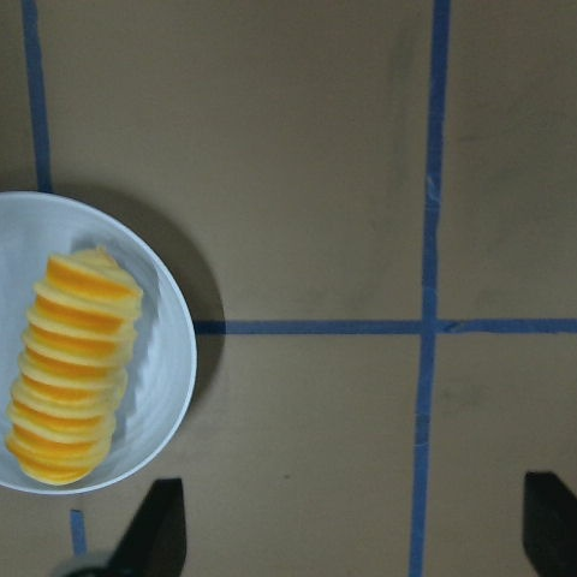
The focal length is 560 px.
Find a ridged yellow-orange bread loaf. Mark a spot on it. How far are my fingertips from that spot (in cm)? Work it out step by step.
Where the fingertips would meet: pixel (350, 489), depth ≈ 16.0 cm
Ridged yellow-orange bread loaf: pixel (67, 391), depth ≈ 33.5 cm
Ahead = object depth - fingertip depth = 33.5 - 16.0 = 17.5 cm
Right of the fingertips ≈ -15.6 cm
Down from the fingertips ≈ 0.4 cm
Total distance = √(ahead² + right² + down²) = √(17.5² + (-15.6)² + 0.4²) = 23.4 cm
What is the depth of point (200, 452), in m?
0.393
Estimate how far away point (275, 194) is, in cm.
35.2
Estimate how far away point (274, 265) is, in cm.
36.2
